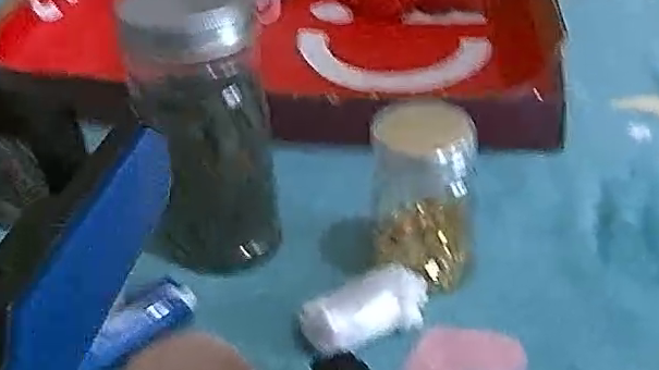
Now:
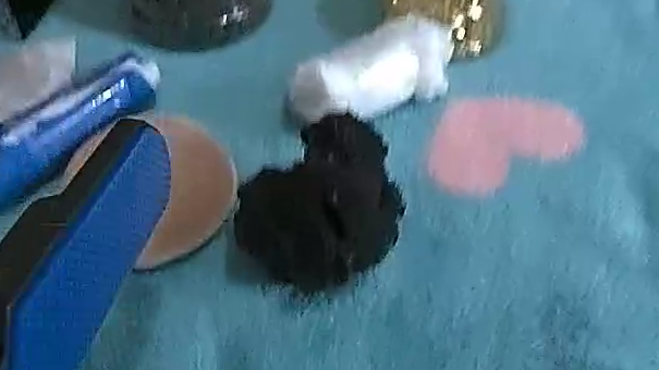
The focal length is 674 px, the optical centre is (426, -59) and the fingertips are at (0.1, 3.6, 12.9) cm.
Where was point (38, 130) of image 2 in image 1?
[101, 339]
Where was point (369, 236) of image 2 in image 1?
out of view
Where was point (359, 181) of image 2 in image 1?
out of view
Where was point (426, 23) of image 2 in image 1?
[406, 273]
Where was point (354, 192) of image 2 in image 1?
out of view
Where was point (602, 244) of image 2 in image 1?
out of view
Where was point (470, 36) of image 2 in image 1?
[441, 276]
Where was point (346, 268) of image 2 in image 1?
out of view
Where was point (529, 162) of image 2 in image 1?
out of view
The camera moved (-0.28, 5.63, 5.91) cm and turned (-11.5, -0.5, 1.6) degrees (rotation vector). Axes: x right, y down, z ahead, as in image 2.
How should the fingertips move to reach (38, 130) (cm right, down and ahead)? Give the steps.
Match in image 1: (101, 339)
Lens distortion: too large to triangulate
Depth ~ 17.4 cm
Right of the camera ~ -11.8 cm
Down from the camera ~ 5.7 cm
Offset = (right, down, depth) - fingertips = (-11.8, 5.7, 17.4) - (0.1, 3.6, 12.9) = (-11.9, 2.1, 4.5) cm
Between the fingers? no
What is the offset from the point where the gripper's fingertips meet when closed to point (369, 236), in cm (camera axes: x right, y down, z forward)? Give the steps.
Match in image 1: out of view, so can't triangulate
Depth ~ 14.4 cm
Right of the camera ~ -1.3 cm
Down from the camera ~ 6.8 cm
Offset = (right, down, depth) - fingertips = (-1.3, 6.8, 14.4) - (0.1, 3.6, 12.9) = (-1.4, 3.2, 1.5) cm
Between the fingers? no
